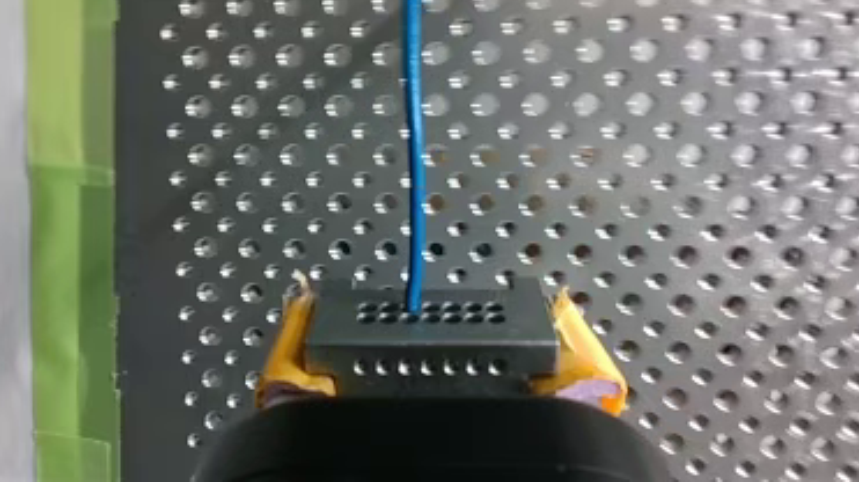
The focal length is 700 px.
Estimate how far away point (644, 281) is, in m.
0.28
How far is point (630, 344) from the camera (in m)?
0.29
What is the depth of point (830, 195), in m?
0.27
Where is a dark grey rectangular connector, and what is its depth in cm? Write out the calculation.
Pixel: (468, 348)
Edges: (309, 338), (556, 338)
Apparent span = 556 - 309 = 247 px
Real span: about 4.2 cm
Depth = focal length * real span / apparent span = 700 * 4.2 / 247 = 11.9 cm
